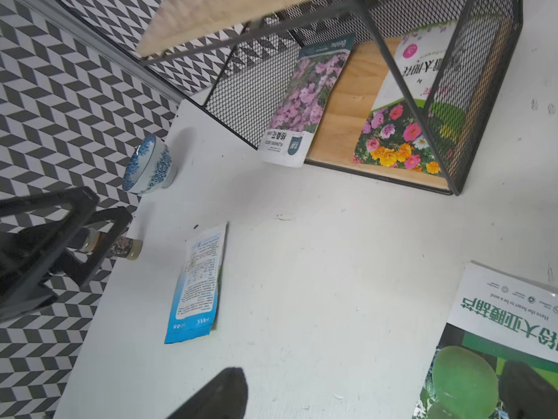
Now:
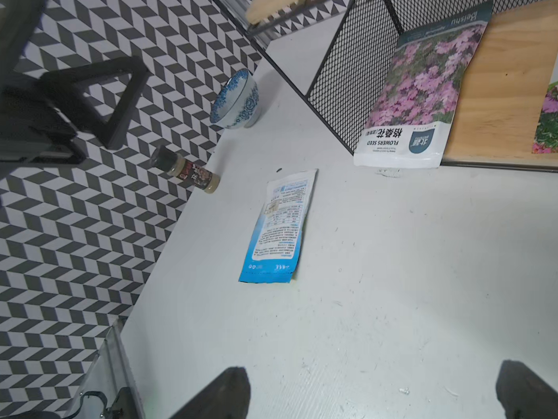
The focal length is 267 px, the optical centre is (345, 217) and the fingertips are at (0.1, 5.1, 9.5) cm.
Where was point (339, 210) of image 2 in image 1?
[247, 256]
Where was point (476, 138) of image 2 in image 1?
[327, 146]
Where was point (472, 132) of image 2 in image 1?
[326, 141]
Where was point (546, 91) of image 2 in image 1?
[368, 116]
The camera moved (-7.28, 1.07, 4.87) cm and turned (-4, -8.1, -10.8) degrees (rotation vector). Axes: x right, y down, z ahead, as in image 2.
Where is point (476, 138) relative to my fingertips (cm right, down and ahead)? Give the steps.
Match in image 1: (327, 146)
Lens distortion: small
Without the rotation = (327, 146) rotated by (4, 8.1, 10.8) degrees = (380, 127)
Shift in x = 380 - 476 = -96 px
Pixels from centre = 380 - 345 = 35 px
Depth = (focal length * move right - pixels from centre * move ahead) / shift = (267 * (-7.28) - 35 * 4.87) / (-96) = (-1943.76 - 170.45) / (-96) = -2114.21 / (-96) = 22.0 cm
Right of the camera ~ 10.7 cm
Down from the camera ~ -6.1 cm
Offset = (right, down, depth) - fingertips = (10.7, -6.1, 22.0) - (0.1, 5.1, 9.5) = (10.6, -11.2, 12.5) cm
Would the fingertips close on that exact spot? no
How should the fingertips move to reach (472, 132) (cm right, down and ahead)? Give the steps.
Match in image 1: (326, 141)
Lens distortion: small
Without the rotation = (326, 141) rotated by (4, 8.1, 10.8) degrees = (380, 121)
Shift in x = 380 - 472 = -92 px
Pixels from centre = 380 - 345 = 35 px
Depth = (focal length * move right - pixels from centre * move ahead) / shift = (267 * (-7.28) - 35 * 4.87) / (-92) = (-1943.76 - 170.45) / (-92) = -2114.21 / (-92) = 23.0 cm
Right of the camera ~ 10.9 cm
Down from the camera ~ -6.9 cm
Offset = (right, down, depth) - fingertips = (10.9, -6.9, 23.0) - (0.1, 5.1, 9.5) = (10.8, -12.0, 13.5) cm
Would the fingertips close on that exact spot? no
